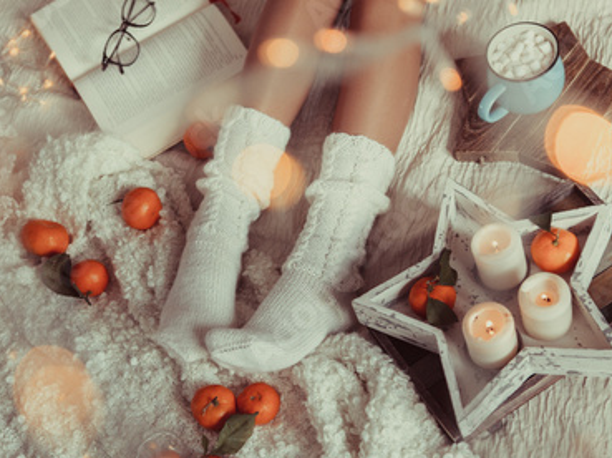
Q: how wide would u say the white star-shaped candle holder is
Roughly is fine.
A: It's about 1 ft across.
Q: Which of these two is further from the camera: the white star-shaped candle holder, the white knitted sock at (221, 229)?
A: The white knitted sock is the more distant one.
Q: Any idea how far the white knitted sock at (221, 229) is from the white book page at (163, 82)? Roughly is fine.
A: Estimated: 1 ft.
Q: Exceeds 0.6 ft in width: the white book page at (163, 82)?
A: No
